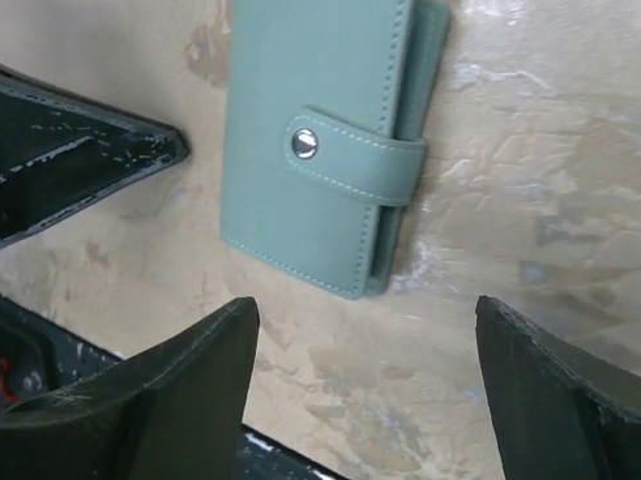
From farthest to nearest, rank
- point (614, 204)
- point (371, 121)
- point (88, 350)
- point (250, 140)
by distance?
point (88, 350)
point (250, 140)
point (371, 121)
point (614, 204)

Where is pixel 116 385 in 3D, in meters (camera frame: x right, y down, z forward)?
(-0.033, 0.023, 0.085)

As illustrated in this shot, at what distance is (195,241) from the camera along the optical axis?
258 mm

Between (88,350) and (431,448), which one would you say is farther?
(88,350)

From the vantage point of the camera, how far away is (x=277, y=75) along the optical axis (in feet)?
0.571

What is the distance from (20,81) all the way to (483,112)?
174 mm

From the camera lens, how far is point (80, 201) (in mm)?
218

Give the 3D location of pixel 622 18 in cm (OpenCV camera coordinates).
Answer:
(7.6, -5.6, 12.3)

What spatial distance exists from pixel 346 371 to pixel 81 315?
219 mm

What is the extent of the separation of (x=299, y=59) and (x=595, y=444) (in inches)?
5.46

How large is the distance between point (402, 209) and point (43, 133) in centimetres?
14.3

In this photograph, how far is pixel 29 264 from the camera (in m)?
0.384

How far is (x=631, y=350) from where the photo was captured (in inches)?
5.63

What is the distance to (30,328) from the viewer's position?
405 millimetres

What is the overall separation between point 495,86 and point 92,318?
0.300 m

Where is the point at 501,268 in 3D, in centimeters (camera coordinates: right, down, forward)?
(5.9, 0.9, 16.2)

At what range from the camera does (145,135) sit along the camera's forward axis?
0.736ft

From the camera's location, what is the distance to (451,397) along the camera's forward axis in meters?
0.188

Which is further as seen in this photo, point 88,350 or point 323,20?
point 88,350

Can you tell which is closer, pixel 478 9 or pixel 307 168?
pixel 478 9

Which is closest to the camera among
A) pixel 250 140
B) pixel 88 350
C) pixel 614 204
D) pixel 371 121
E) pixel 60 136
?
pixel 614 204

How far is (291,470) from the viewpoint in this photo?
25.7 centimetres
